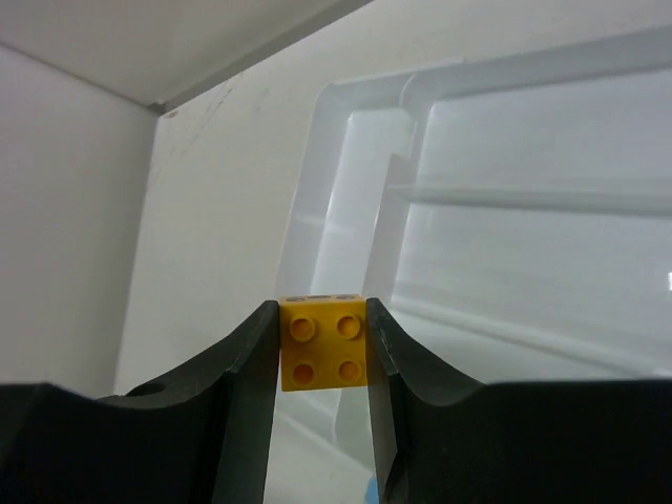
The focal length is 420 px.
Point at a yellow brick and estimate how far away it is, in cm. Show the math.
Location: (322, 328)
Edge pixels: (322, 296), (325, 388)
Apparent span = √((325 - 322)² + (388 - 296)²) = 92 px
True span ≈ 3.1 cm
Distance = focal length · true span / apparent span = 420 · 3.1 / 92 = 14.2 cm
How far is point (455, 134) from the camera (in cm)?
29.4
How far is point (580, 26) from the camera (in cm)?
25.1
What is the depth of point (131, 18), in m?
0.478
